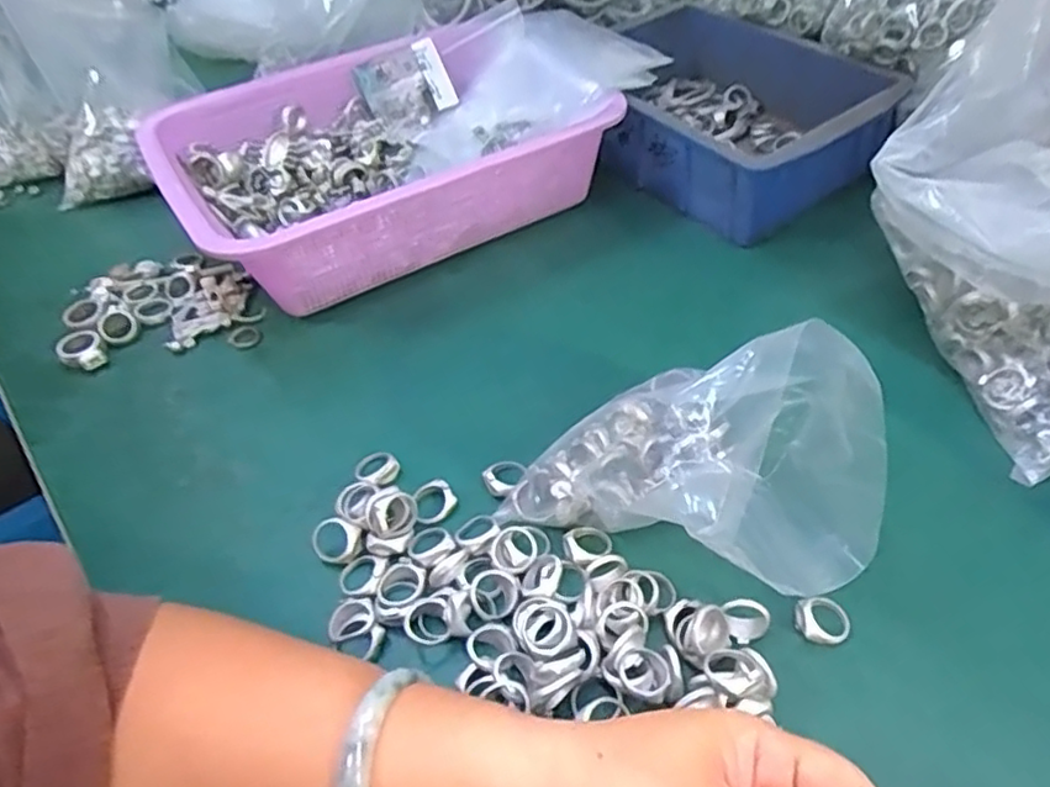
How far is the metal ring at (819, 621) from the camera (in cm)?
33.2
